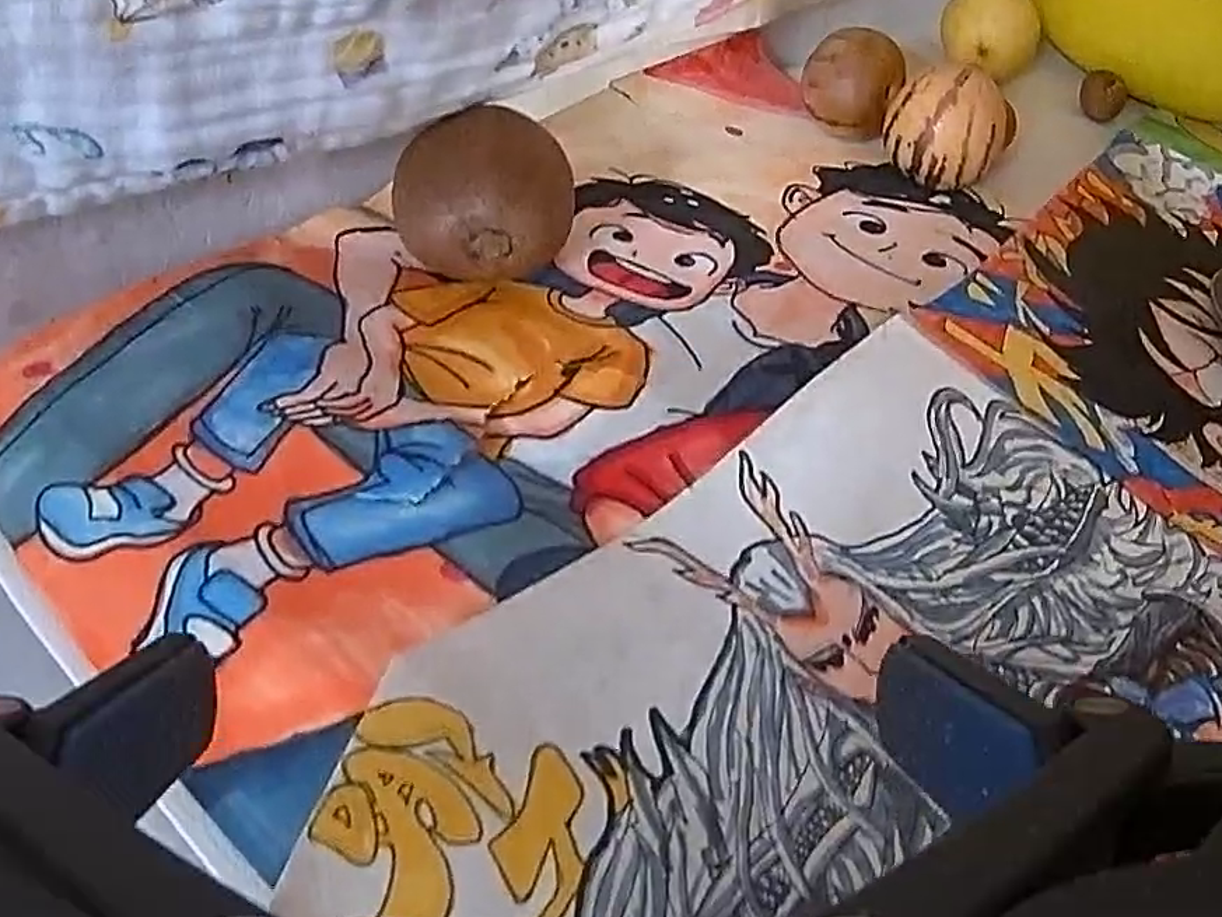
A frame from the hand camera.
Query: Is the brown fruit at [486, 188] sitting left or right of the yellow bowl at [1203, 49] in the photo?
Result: Left.
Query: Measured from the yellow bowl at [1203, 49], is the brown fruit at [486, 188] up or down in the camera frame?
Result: Down.
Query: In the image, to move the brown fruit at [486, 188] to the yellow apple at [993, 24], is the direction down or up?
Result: Up.
